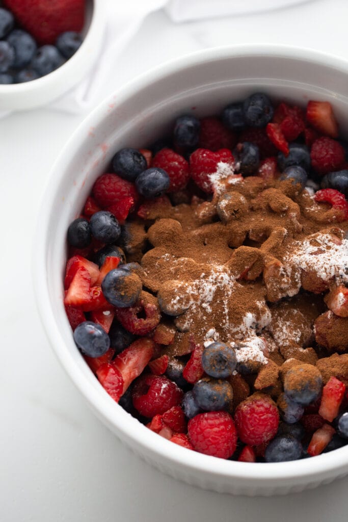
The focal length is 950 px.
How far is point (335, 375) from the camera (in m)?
0.392
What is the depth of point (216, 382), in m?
0.388
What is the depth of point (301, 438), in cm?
39.5
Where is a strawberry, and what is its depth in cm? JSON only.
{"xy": [322, 118], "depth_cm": 43.3}
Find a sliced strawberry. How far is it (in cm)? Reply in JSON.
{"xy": [134, 360], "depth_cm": 40.0}
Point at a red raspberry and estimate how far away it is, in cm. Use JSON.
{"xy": [155, 395], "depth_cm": 39.7}
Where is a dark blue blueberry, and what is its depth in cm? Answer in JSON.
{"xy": [122, 287], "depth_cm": 39.3}
